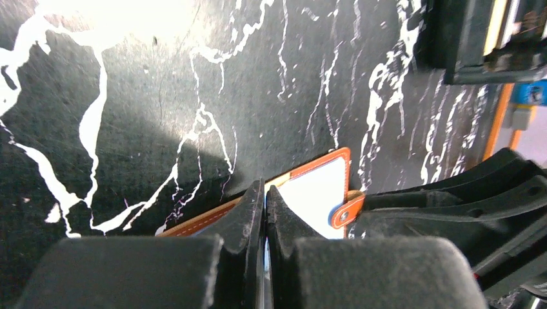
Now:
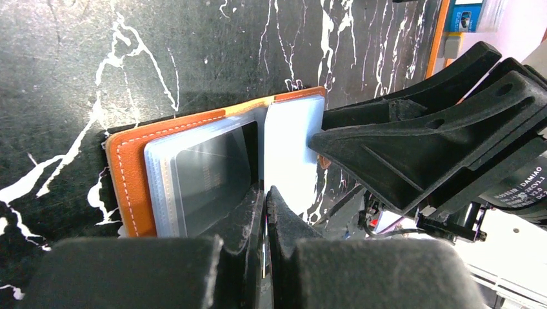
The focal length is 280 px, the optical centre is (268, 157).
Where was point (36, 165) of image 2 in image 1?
[127, 207]
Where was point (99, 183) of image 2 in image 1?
[164, 225]
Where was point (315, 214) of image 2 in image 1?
hidden
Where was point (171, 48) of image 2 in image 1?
[235, 126]
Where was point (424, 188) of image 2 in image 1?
hidden
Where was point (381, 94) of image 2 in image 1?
[431, 164]
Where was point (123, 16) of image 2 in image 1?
[204, 105]
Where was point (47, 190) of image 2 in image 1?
[130, 226]
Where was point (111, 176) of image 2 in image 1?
[175, 221]
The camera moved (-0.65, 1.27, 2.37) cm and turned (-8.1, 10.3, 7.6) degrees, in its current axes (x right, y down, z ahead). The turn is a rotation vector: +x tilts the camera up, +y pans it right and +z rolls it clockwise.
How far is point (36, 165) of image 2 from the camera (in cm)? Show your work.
Match in image 1: (127, 207)
Lens distortion: small
Without the rotation = (127, 207) rotated by (8.1, -10.3, -7.6) degrees = (67, 194)
Disparity in x = 67 − 36 = 31 px
Pixels from centre = 67 − 268 = -201 px
Depth = (focal length × move right − pixels from centre × move ahead) ÷ disparity = (280 × (-0.65) − (-201) × 2.37) ÷ 31 = (-182 − (-476.37)) ÷ 31 = 294.37 ÷ 31 = 9.5 cm
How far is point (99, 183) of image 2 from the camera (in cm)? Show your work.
Match in image 1: (164, 225)
Lens distortion: small
Without the rotation = (164, 225) rotated by (8.1, -10.3, -7.6) degrees = (114, 205)
Disparity in y = 205 − 183 = 22 px
Pixels from centre = 205 − 157 = 48 px
Depth = (focal length × move down − pixels from centre × move ahead) ÷ disparity = (280 × 1.27 − 48 × 2.37) ÷ 22 = (355.6 − 113.76) ÷ 22 = 241.84 ÷ 22 = 11.0 cm
